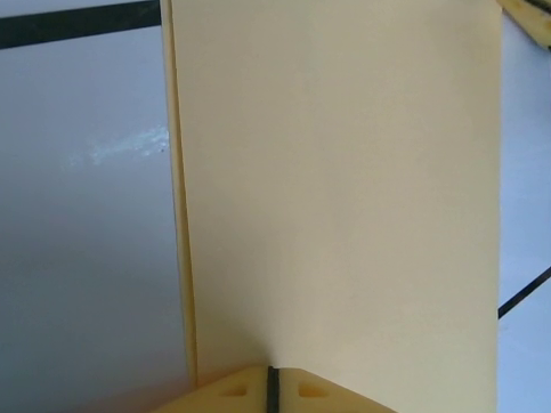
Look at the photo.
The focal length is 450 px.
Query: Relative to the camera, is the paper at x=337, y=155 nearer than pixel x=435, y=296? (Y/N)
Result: Y
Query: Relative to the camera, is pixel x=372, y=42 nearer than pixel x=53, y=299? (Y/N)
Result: N
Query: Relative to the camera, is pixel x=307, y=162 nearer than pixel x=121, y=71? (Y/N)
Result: N
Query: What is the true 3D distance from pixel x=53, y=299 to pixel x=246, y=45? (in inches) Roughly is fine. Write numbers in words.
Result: two inches
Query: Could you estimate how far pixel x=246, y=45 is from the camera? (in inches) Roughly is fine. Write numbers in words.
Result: three inches
